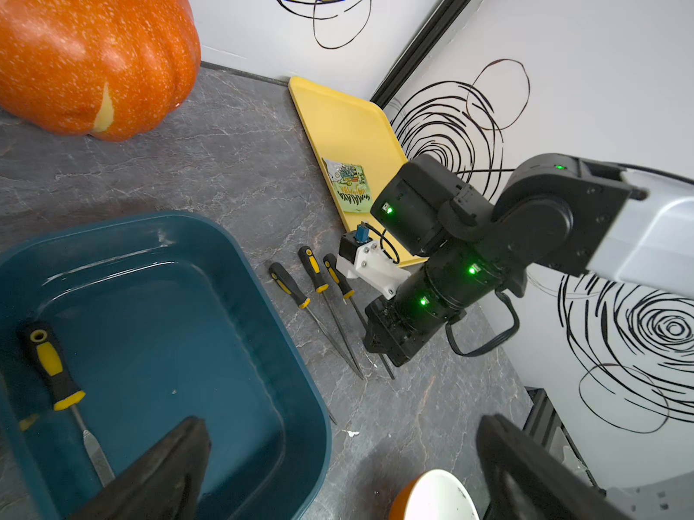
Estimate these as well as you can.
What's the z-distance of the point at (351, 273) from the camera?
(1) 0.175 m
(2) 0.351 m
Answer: 2
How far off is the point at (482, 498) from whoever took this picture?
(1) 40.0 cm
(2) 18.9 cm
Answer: 1
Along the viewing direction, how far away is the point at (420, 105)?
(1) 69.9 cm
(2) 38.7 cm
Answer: 1
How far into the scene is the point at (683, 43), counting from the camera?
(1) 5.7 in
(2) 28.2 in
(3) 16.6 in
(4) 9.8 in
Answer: 3
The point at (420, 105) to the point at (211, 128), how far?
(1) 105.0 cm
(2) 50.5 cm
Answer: 2
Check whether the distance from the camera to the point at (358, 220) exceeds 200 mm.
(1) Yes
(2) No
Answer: 1
